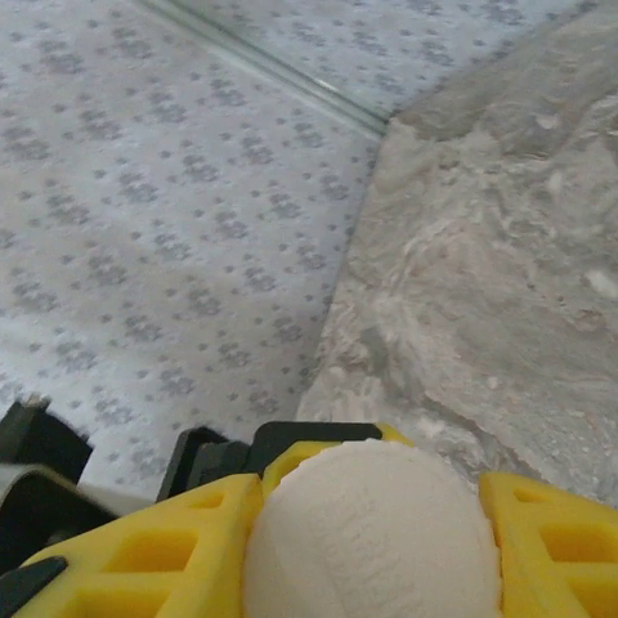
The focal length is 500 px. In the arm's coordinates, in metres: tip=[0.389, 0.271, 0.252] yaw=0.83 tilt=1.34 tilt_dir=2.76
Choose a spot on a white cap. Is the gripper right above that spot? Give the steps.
White cap: at (375, 534)
Going straight down, the gripper lands at: (369, 499)
Offset right in the picture ≈ 0.010 m
Offset up in the picture ≈ -0.010 m
Picture right, in the arm's axes = (cos(yaw), sin(yaw)) = (cos(0.83), sin(0.83)) = (0.675, 0.738)
Picture up, in the arm's axes = (-sin(yaw), cos(yaw)) = (-0.738, 0.675)
Move = offset right · picture right + offset up · picture up = 0.010 · (0.675, 0.738) + (-0.010) · (-0.738, 0.675) = (0.014, 0.001) m
New position = tip + move = (0.389, 0.271) + (0.014, 0.001) = (0.403, 0.272) m
Distance to move = √(0.014² + 0.001²) = 0.014 m
Lined up (within 0.02 m)? 0.014 < 0.02, so yes
